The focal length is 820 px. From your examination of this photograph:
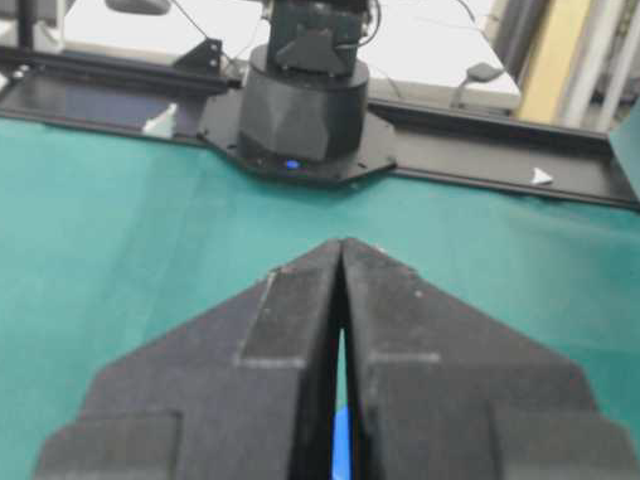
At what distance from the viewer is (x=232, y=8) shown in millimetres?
1273

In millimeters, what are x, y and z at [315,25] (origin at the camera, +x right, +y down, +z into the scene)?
(-3, -167, 635)

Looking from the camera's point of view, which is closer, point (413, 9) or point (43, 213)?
point (43, 213)

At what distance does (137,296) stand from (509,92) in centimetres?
72.9

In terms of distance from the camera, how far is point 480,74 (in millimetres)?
1161

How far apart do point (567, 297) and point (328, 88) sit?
0.847 ft

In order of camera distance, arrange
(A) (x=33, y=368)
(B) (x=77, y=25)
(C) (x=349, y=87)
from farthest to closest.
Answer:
(B) (x=77, y=25), (C) (x=349, y=87), (A) (x=33, y=368)

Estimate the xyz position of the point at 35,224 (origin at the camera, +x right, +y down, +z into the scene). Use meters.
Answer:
(-0.213, -0.011, 0.622)

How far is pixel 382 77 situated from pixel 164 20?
1.081 ft

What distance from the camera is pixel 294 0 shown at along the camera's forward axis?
62.2 centimetres

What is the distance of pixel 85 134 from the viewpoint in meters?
0.761

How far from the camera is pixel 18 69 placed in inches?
34.88

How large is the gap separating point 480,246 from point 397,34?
2.249 ft

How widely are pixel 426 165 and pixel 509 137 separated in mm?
148

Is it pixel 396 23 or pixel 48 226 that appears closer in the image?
pixel 48 226

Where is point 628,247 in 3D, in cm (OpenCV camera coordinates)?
(28.0, 0.7, 73.7)

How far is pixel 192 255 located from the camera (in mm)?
617

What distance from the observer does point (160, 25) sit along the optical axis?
1.159 meters

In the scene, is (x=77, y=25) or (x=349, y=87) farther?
(x=77, y=25)

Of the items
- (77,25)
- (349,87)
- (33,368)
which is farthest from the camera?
(77,25)

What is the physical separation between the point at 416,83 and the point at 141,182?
1.755 ft

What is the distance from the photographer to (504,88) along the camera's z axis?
1136 mm

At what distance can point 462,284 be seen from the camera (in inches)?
25.29
